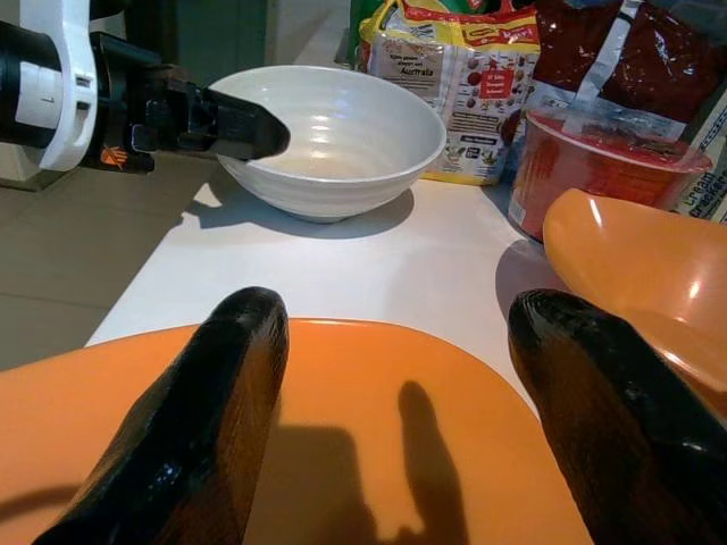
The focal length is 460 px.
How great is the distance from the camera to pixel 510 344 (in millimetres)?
106

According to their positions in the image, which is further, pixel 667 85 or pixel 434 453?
pixel 667 85

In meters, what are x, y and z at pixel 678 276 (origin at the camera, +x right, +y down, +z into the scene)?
(0.189, 0.006, 0.272)

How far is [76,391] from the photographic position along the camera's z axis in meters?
0.153

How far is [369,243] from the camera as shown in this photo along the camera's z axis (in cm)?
29.7

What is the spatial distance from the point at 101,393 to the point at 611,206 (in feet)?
0.916

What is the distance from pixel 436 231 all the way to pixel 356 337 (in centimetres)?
15.8

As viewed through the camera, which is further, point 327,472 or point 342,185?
point 342,185

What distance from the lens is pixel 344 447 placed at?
0.154 metres

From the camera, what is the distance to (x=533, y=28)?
36.1 centimetres

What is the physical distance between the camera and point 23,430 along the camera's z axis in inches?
5.51

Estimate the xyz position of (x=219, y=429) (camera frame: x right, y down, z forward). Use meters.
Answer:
(-0.018, 0.022, 0.061)

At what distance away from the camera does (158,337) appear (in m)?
0.175

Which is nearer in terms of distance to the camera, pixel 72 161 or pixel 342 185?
pixel 72 161

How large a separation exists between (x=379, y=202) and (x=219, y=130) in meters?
0.096

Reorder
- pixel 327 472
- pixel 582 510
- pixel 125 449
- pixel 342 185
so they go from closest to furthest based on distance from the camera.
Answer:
pixel 125 449
pixel 582 510
pixel 327 472
pixel 342 185

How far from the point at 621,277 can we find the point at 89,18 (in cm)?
29.5

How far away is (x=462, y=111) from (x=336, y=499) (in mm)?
317

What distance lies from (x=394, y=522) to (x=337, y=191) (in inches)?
6.24

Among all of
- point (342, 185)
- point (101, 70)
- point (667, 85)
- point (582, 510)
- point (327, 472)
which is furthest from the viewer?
point (667, 85)

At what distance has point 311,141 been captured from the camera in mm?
350

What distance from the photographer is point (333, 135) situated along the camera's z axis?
0.353 meters

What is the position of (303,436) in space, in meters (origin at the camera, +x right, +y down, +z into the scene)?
(-0.019, 0.058, 0.156)
